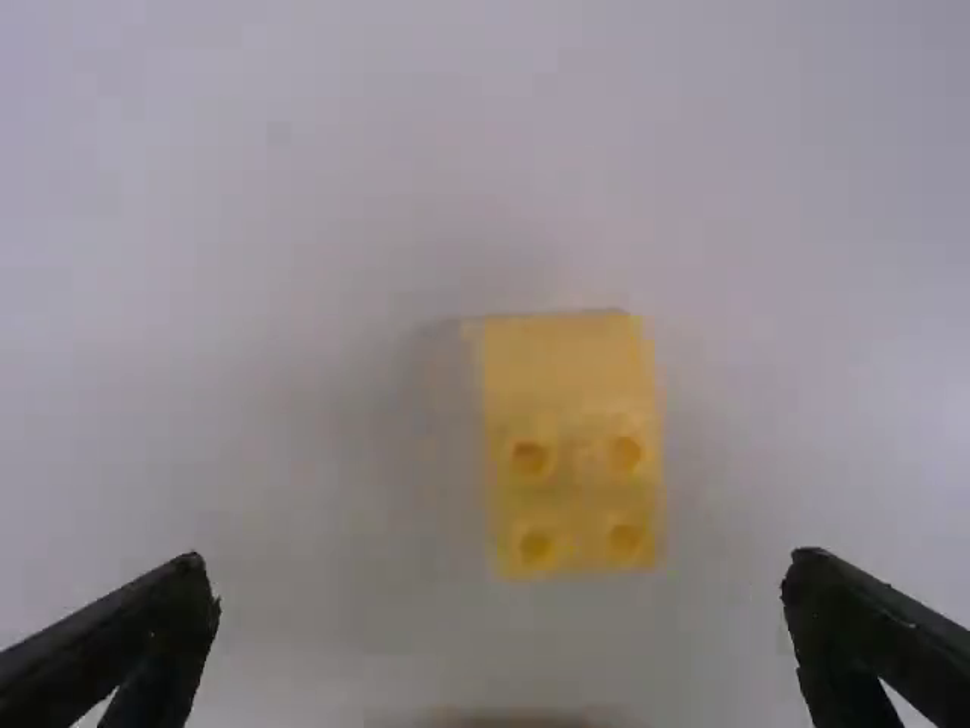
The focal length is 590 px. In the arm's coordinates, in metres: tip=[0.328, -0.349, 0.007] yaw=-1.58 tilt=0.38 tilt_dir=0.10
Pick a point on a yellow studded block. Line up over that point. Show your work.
Yellow studded block: at (572, 454)
Spot straight below the gripper: (504, 547)
Offset right in the image ≈ 0.012 m
Offset up in the image ≈ 0.018 m
Image right, in the arm's axes = (cos(yaw), sin(yaw)) = (cos(-1.58), sin(-1.58)) = (-0.009, -1.000)
Image up, in the arm's axes = (-sin(yaw), cos(yaw)) = (1.000, -0.009)
Move = offset right × image right + offset up × image up = 0.012 × (-0.009, -1.000) + 0.018 × (1.000, -0.009) = (0.018, -0.012) m
Target = tip + move = (0.328, -0.349) + (0.018, -0.012) = (0.346, -0.361) m
Length of the move = √(0.018² + (-0.012)²) = 0.022 m
Lined up before moving (within 0.02 m)? 0.022 ≥ 0.02, so no
